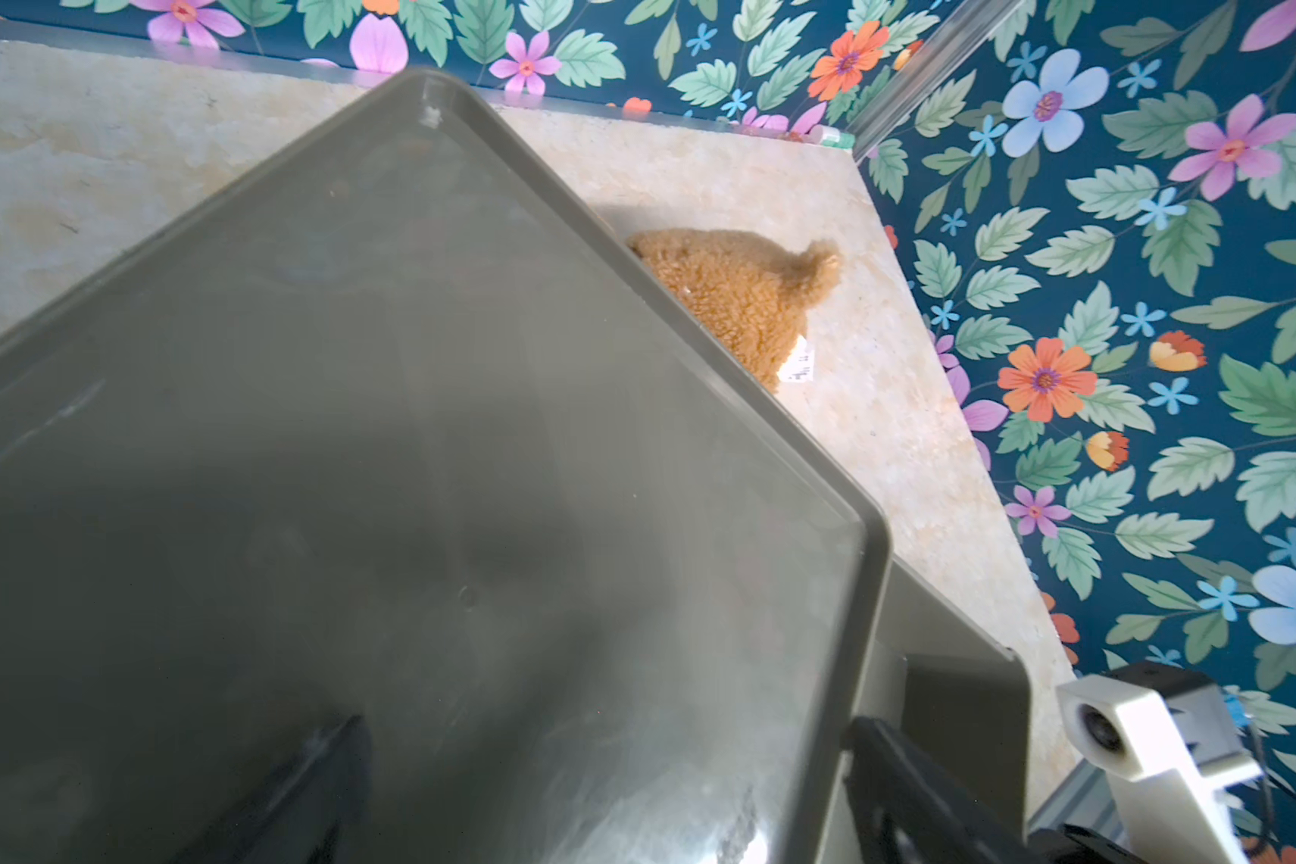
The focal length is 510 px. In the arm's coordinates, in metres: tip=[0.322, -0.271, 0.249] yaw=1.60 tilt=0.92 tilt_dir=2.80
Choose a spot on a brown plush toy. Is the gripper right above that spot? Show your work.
Brown plush toy: at (747, 288)
Spot straight below the gripper: (579, 733)
Error right in the image ≈ 0.128 m
Error up in the image ≈ 0.205 m
Image right, in the arm's axes = (cos(yaw), sin(yaw)) = (cos(1.60), sin(1.60)) = (-0.029, 1.000)
Image up, in the arm's axes = (-sin(yaw), cos(yaw)) = (-1.000, -0.029)
Move = error right × image right + error up × image up = 0.128 × (-0.029, 1.000) + 0.205 × (-1.000, -0.029) = (-0.209, 0.122) m
New position = tip + move = (0.322, -0.271) + (-0.209, 0.122) = (0.113, -0.149) m
Distance to move = √((-0.209)² + 0.122²) = 0.242 m
Lined up (within 0.02 m)? 0.242 ≥ 0.02, so no
